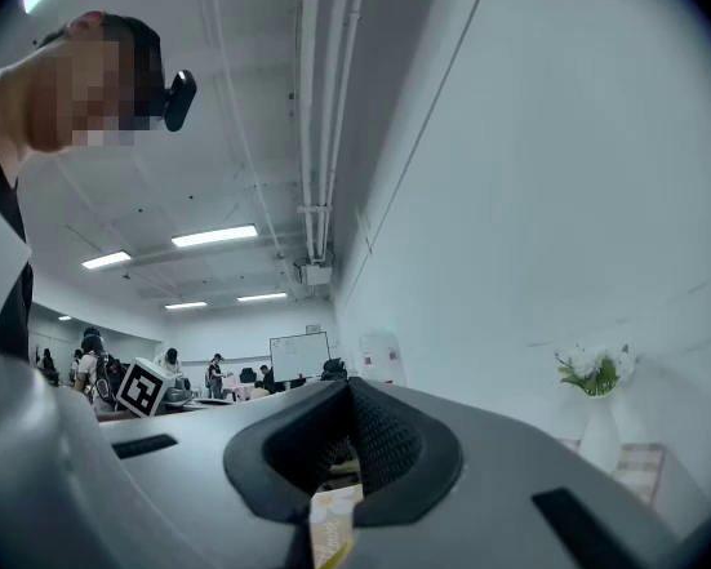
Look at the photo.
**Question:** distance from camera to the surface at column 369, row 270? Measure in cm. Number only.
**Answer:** 209.5

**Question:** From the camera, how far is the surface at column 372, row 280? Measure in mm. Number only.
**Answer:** 2052

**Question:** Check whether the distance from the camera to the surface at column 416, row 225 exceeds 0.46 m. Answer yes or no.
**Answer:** yes

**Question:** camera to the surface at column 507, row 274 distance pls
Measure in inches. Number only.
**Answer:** 22.6

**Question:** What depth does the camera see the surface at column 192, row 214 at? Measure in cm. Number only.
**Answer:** 256.1

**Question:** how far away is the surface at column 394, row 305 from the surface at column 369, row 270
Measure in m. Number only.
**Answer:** 0.648

